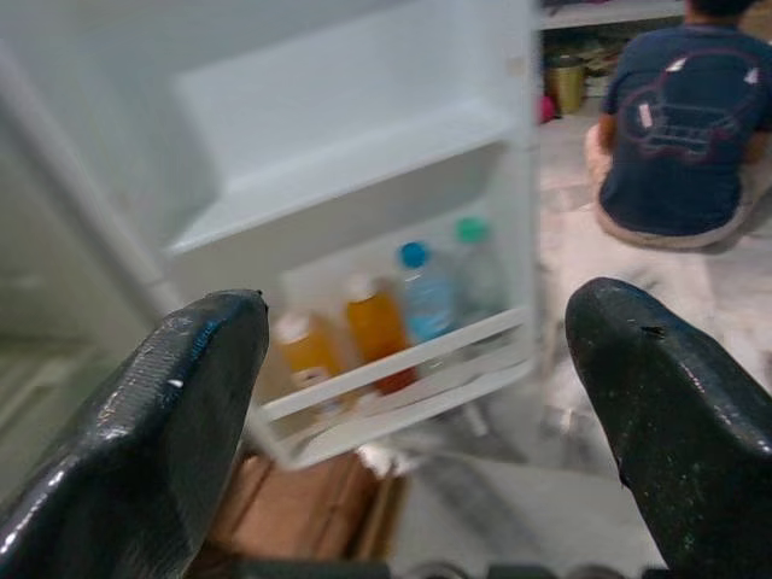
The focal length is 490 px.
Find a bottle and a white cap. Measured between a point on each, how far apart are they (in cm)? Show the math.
Bottle: at (376, 328), depth ≈ 54.2 cm
White cap: at (293, 326), depth ≈ 52.9 cm
Offset in the image plane ≈ 8.9 cm
Depth offset = 54.2 − 52.9 = 1.3 cm
Total distance = √(offset in the image plane² + depth offset²) = √(8.9² + 1.3²) = 9.0 cm
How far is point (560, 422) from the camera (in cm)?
89.7
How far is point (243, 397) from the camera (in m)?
0.089
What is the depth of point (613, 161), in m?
1.144
